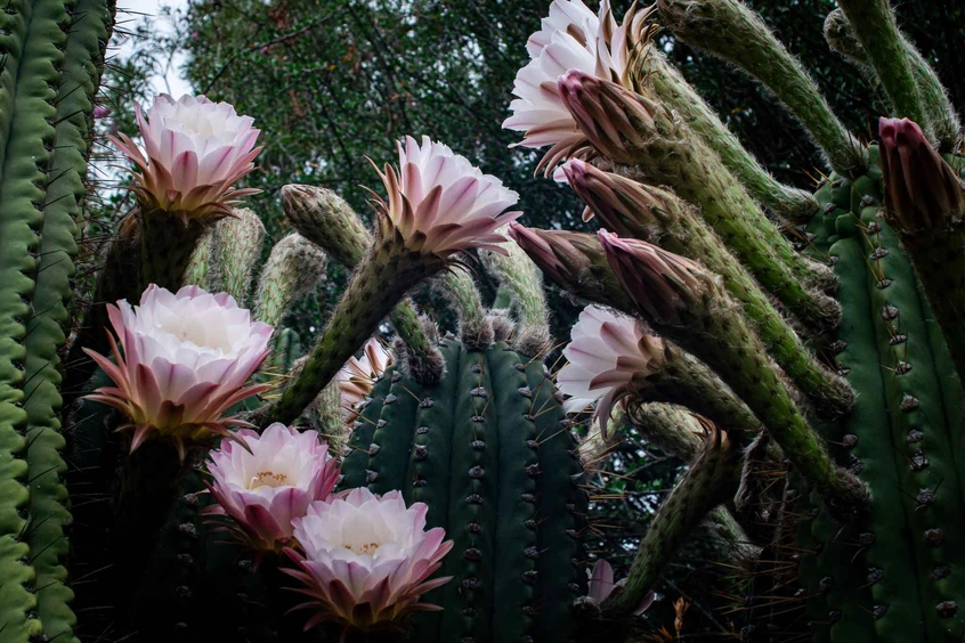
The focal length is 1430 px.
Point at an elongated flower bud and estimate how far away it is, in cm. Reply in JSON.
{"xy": [573, 263], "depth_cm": 92.5}
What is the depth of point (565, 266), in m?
0.93
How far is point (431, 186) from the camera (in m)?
1.01
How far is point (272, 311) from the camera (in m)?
1.25
